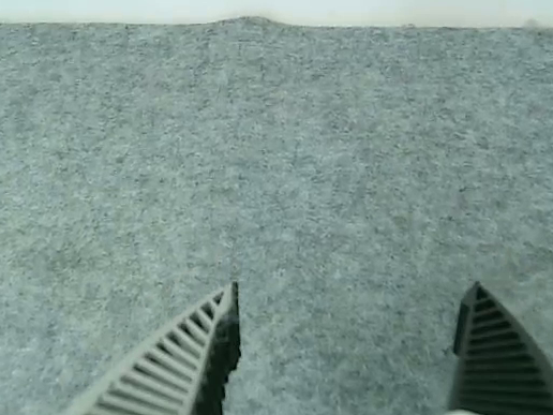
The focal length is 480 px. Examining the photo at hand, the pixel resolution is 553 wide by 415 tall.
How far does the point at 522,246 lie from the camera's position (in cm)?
22.8

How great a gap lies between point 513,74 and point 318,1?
135 millimetres

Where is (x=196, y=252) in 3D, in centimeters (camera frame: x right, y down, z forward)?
(-3.9, 2.2, 23.8)

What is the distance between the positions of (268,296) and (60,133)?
167mm

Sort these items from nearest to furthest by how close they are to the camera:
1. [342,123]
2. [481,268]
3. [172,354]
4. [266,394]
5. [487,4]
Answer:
[172,354], [266,394], [481,268], [342,123], [487,4]

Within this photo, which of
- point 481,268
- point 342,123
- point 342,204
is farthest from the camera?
point 342,123

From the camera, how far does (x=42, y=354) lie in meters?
0.214

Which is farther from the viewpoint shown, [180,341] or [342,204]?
[342,204]

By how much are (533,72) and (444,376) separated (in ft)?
0.672

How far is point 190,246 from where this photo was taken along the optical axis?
0.790ft

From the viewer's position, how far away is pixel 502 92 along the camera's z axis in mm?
289

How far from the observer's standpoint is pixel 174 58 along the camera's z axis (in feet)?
1.073

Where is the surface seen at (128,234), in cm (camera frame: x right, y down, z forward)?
(-7.5, 1.4, 24.7)

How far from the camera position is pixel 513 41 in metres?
0.316

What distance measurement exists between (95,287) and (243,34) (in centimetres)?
19.8

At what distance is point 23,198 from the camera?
10.46 inches

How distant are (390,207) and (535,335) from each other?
0.086 meters

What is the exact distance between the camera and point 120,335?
216 millimetres

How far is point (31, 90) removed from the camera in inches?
12.46

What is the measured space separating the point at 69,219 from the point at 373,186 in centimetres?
16.0

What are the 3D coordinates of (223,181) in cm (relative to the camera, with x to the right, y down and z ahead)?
(-2.9, -1.4, 26.2)

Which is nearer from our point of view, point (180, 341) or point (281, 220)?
point (180, 341)

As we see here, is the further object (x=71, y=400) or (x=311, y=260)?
(x=311, y=260)
